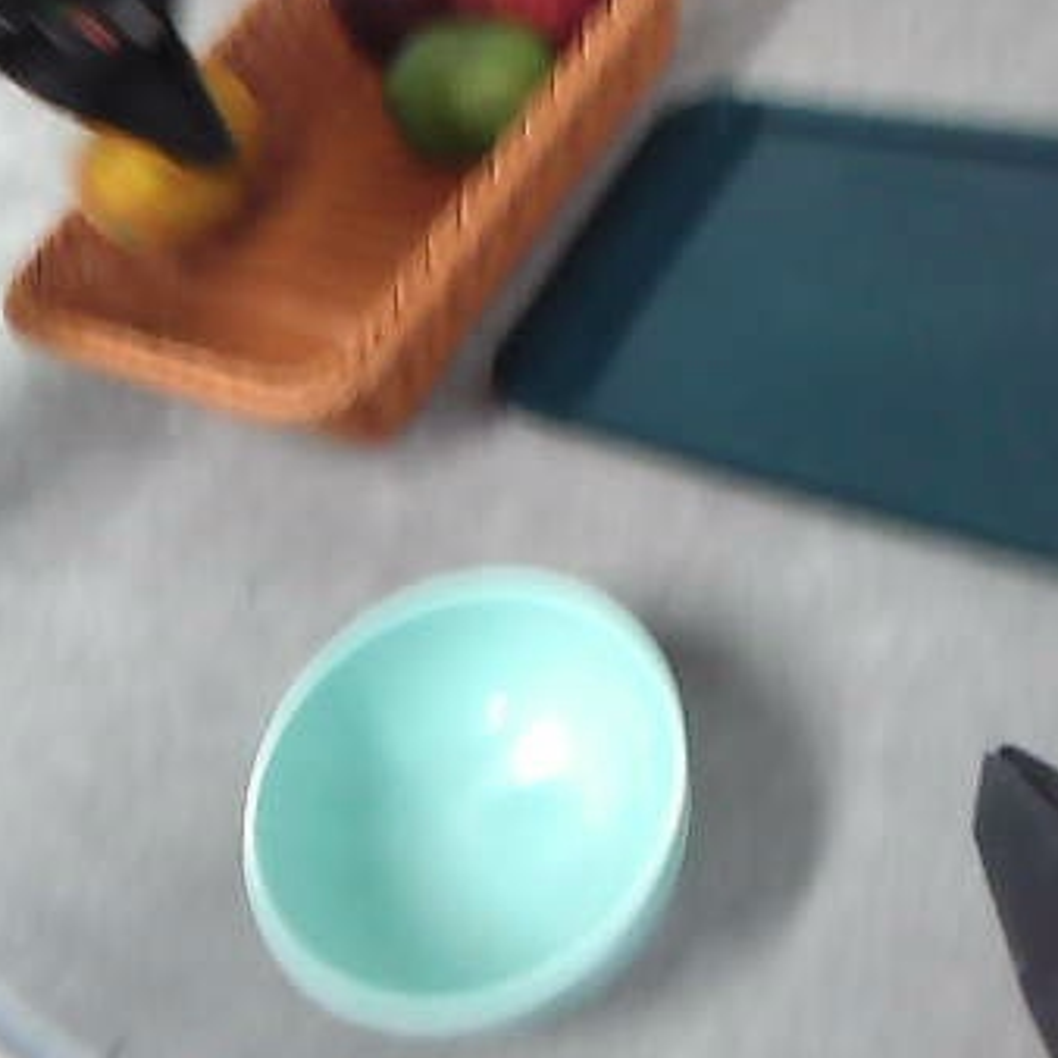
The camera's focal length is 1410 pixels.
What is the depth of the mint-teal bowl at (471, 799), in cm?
38.1
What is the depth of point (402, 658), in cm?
40.2
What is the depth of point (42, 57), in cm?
47.8
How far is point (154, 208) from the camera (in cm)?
56.4
